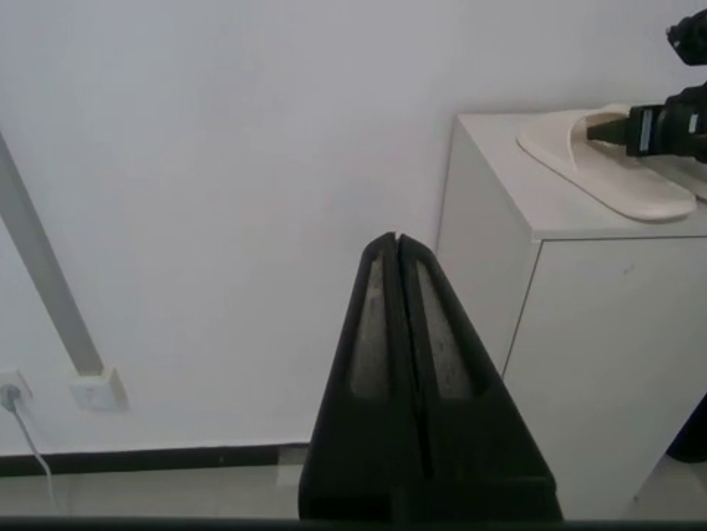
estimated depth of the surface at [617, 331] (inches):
14.8
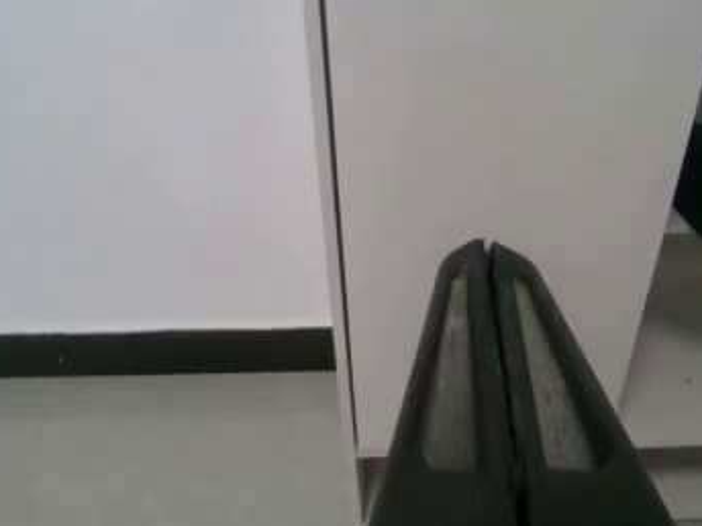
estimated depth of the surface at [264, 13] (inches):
21.8
